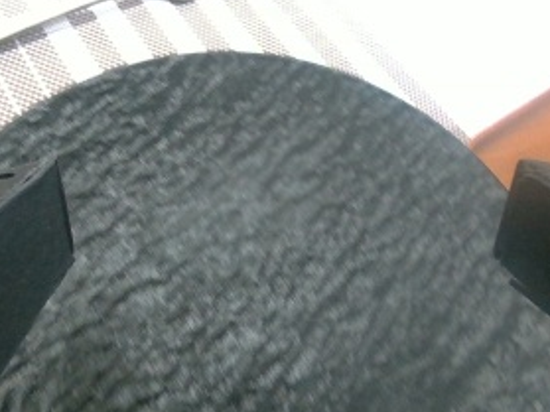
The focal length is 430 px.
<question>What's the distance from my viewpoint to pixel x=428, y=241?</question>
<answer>Its depth is about 6.0 inches.</answer>
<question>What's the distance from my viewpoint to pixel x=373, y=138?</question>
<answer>Its depth is about 6.4 inches.</answer>
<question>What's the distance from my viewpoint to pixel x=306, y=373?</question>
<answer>Its depth is about 5.1 inches.</answer>
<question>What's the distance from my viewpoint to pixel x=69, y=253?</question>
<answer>Its depth is about 3.3 inches.</answer>
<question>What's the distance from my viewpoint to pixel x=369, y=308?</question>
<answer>Its depth is about 5.5 inches.</answer>
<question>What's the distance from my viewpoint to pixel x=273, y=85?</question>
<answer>Its depth is about 6.4 inches.</answer>
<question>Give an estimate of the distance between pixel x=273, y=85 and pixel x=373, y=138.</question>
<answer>Roughly 1.7 inches in a straight line.</answer>
